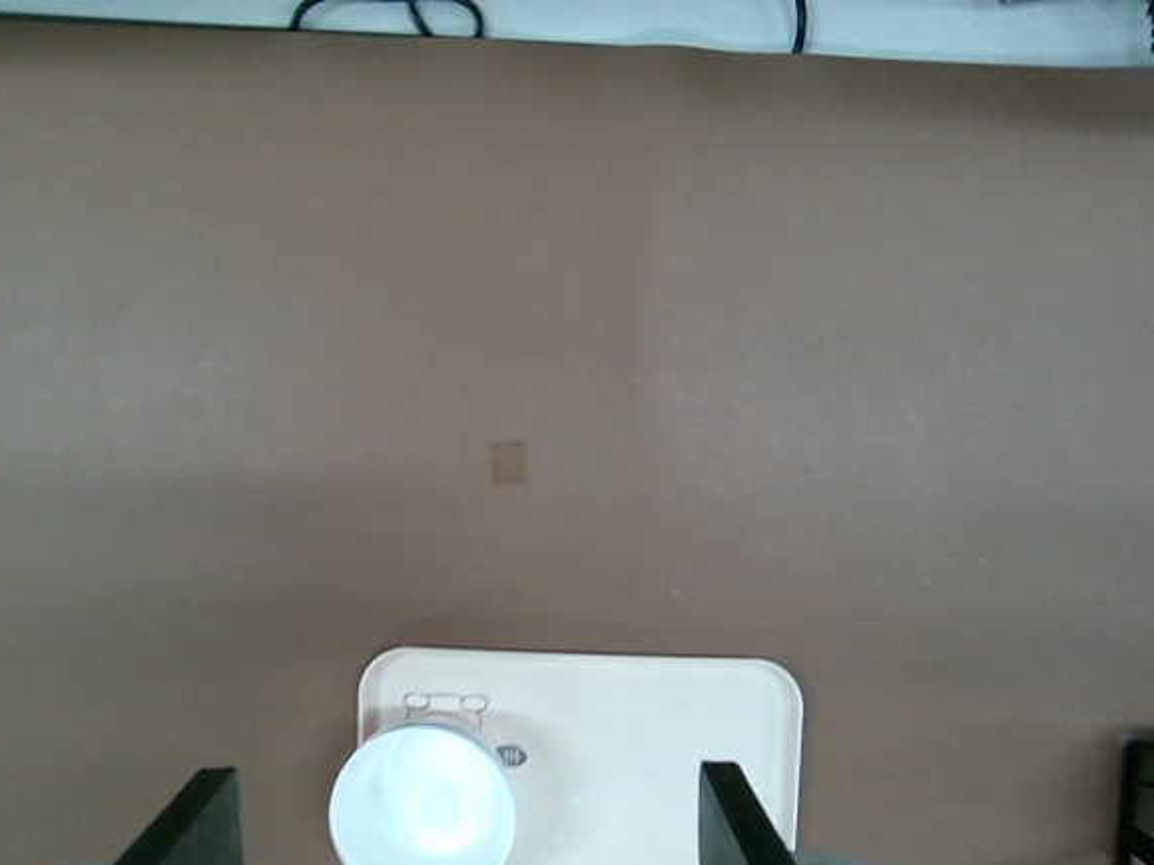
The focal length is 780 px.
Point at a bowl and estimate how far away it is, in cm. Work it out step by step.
Position in the image: (423, 814)
Edges: (329, 816), (515, 816)
Size in the image = 515 − 329 = 186 px
True size ≈ 11.9 cm
Distance = focal length × true size / size in the image = 780 × 11.9 / 186 = 49.9 cm
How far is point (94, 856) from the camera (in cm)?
56.1
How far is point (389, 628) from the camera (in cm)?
54.2
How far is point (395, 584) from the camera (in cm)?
54.0
